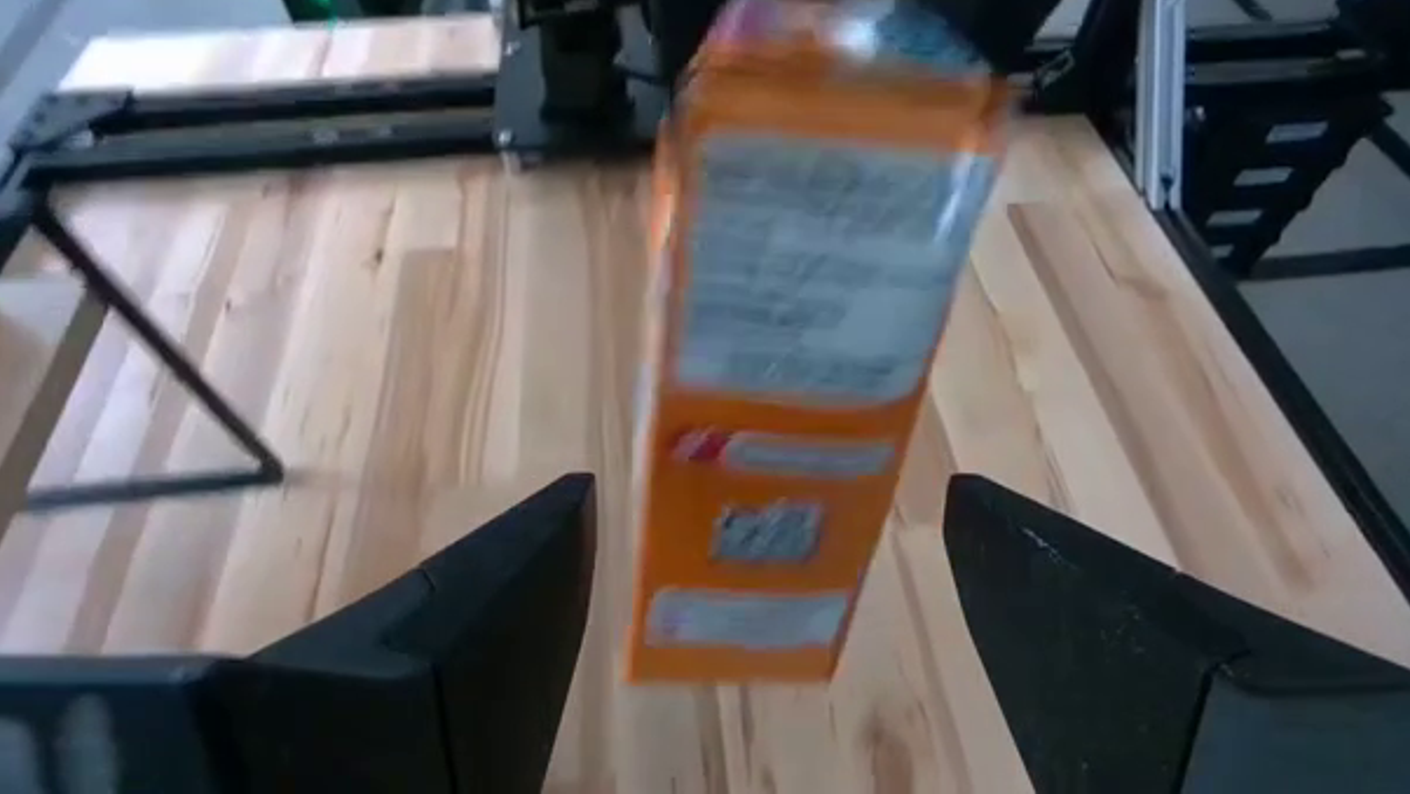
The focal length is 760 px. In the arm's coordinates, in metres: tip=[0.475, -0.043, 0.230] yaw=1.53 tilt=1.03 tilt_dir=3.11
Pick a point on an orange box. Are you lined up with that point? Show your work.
Orange box: pixel (834, 127)
Where the gripper would land, going straight down: (773, 614)
Offset right in the picture ≈ 0.006 m
Offset up in the picture ≈ 0.023 m
Picture right, in the arm's axes = (cos(yaw), sin(yaw)) = (cos(1.53), sin(1.53)) = (0.041, 0.999)
Picture up, in the arm's axes = (-sin(yaw), cos(yaw)) = (-0.999, 0.041)
Move = offset right * picture right + offset up * picture up = 0.006 * (0.041, 0.999) + 0.023 * (-0.999, 0.041) = (-0.023, 0.007) m
Goal = tip + move = (0.475, -0.043) + (-0.023, 0.007) = (0.452, -0.036) m
Length of the move = sqrt((-0.023)^2 + 0.007^2) = 0.024 m
Lined up (within 0.02 m)? 0.024 >= 0.02, so no
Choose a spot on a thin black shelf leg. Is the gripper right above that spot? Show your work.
Thin black shelf leg: pixel (122, 490)
Where the gripper would land, going straight down: (773, 614)
Offset right in the picture ≈ -0.310 m
Offset up in the picture ≈ 0.137 m
Picture right, in the arm's axes = (cos(yaw), sin(yaw)) = (cos(1.53), sin(1.53)) = (0.041, 0.999)
Picture up, in the arm's axes = (-sin(yaw), cos(yaw)) = (-0.999, 0.041)
Move = offset right * picture right + offset up * picture up = -0.310 * (0.041, 0.999) + 0.137 * (-0.999, 0.041) = (-0.150, -0.304) m
Goal = tip + move = (0.475, -0.043) + (-0.150, -0.304) = (0.325, -0.347) m
Length of the move = sqrt((-0.150)^2 + (-0.304)^2) = 0.339 m
Lined up (within 0.02 m)? 0.339 >= 0.02, so no
